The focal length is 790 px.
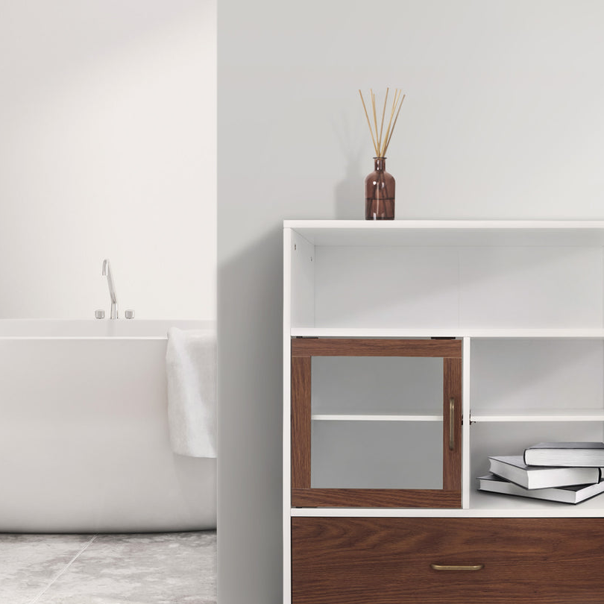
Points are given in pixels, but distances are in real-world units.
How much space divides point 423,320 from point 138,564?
43.3 inches

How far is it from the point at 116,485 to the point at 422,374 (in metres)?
1.31

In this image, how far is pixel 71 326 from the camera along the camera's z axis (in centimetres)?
354

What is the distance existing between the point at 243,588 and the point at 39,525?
93 centimetres

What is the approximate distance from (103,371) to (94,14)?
193 cm

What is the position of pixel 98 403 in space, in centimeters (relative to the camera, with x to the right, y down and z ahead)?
(-64, 32, 249)

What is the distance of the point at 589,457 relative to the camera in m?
1.63

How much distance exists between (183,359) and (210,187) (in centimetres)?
137

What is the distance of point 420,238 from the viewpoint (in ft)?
5.69

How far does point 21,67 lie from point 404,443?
289 cm

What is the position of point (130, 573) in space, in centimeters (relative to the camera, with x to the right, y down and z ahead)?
(-47, 75, 218)

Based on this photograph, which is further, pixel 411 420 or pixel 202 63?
pixel 202 63

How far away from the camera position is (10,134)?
3.65 m

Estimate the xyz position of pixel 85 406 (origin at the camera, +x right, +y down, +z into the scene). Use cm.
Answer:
(-68, 33, 249)

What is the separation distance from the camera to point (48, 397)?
2.50 m

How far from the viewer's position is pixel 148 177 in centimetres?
361

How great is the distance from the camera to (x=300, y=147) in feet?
6.21

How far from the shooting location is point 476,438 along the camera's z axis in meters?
1.85

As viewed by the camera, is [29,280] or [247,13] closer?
[247,13]

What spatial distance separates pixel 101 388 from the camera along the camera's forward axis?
2492mm

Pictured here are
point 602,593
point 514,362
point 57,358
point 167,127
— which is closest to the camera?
point 602,593

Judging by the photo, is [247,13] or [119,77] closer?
[247,13]

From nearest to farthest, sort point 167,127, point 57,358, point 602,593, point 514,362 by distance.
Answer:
point 602,593, point 514,362, point 57,358, point 167,127
